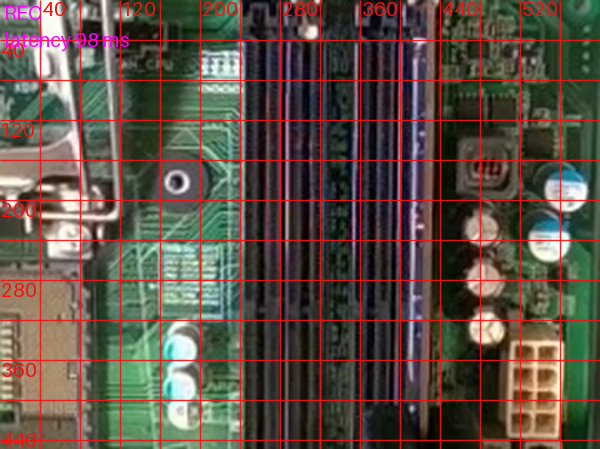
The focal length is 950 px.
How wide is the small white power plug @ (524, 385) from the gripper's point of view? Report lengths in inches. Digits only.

0.4

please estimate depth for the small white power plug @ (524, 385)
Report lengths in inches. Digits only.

6.9

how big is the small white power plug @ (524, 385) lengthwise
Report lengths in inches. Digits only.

0.9

